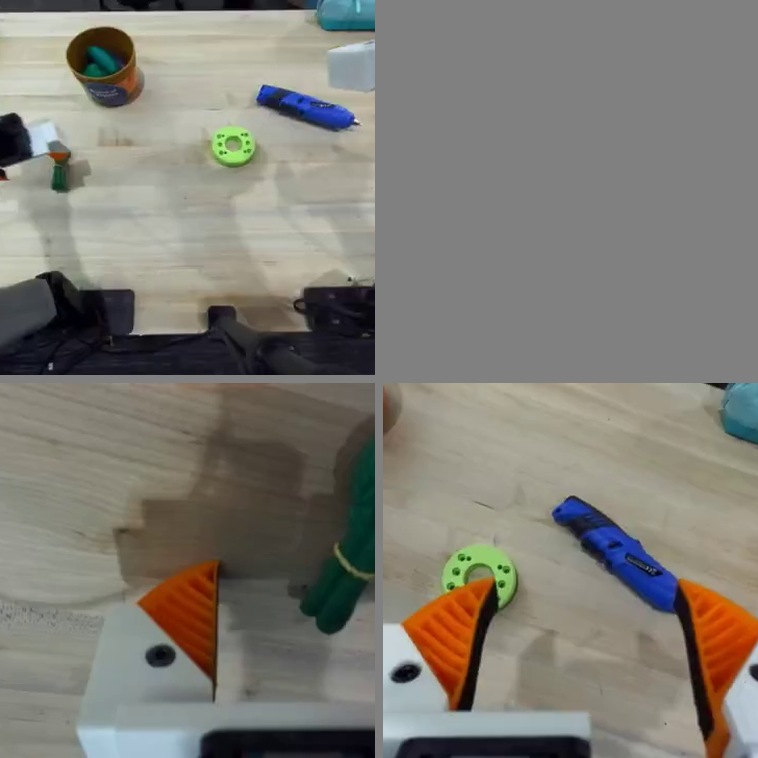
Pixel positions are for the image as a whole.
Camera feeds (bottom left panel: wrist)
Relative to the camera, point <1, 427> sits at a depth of 4.9 inches.
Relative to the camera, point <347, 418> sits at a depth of 4.8 inches.
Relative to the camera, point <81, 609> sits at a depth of 6.7 inches.
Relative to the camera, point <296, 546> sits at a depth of 5.8 inches.
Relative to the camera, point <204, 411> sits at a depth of 4.7 inches.
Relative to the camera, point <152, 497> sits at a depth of 5.4 inches.
